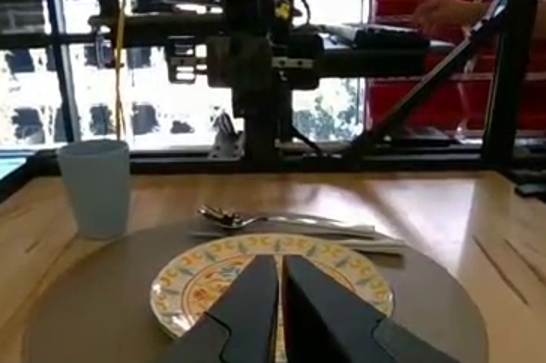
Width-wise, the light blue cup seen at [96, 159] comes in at 69 millimeters.
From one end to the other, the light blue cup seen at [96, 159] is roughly 115 millimeters.
